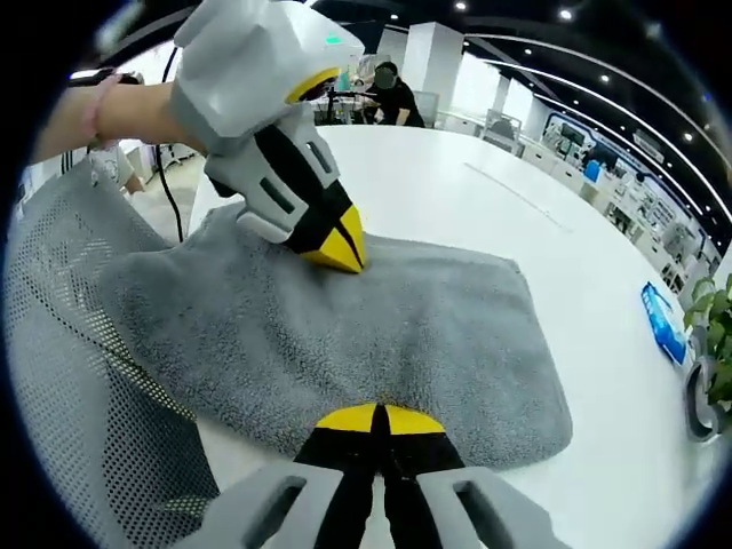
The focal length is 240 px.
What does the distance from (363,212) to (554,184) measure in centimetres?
82.8

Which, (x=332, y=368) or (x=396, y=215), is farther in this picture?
(x=396, y=215)

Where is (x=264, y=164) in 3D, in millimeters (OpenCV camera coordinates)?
(-59, -68, 106)

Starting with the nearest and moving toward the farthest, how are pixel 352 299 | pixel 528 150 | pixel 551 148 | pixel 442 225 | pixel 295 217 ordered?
pixel 295 217 < pixel 352 299 < pixel 442 225 < pixel 528 150 < pixel 551 148

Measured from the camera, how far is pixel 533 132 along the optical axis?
3674mm

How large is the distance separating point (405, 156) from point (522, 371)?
0.48 m

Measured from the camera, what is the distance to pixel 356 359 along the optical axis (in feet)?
0.42

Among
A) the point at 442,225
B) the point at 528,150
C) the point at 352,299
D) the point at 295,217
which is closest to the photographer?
the point at 295,217

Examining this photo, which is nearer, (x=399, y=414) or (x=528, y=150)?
(x=399, y=414)

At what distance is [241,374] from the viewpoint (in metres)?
0.11

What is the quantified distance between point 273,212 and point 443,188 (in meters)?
0.31

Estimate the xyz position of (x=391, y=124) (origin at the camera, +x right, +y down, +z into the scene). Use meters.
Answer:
(0.132, -1.416, 1.692)

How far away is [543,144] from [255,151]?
218.14 inches

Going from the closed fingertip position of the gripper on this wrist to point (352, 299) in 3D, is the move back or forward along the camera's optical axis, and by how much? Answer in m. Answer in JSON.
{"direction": "forward", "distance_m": 0.032}

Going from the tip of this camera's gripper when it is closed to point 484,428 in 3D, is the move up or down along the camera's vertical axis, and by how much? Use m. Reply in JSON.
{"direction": "down", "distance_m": 0.019}

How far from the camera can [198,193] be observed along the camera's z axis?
0.905 ft

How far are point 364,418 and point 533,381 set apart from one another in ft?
0.38

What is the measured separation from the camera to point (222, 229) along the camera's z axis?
0.19 meters

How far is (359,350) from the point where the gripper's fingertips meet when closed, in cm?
3.0

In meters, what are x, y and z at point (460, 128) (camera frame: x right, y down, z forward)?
(1.032, -1.986, 2.337)

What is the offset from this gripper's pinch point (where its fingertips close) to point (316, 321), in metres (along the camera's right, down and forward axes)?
(-0.048, -0.036, 0.015)

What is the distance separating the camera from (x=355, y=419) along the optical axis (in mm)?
87

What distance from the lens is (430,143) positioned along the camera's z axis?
625 millimetres

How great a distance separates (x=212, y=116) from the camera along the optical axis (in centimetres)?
6.0

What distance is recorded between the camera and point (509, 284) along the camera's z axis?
0.19 metres

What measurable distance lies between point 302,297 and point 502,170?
660 millimetres

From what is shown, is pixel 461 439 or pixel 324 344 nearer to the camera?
pixel 461 439
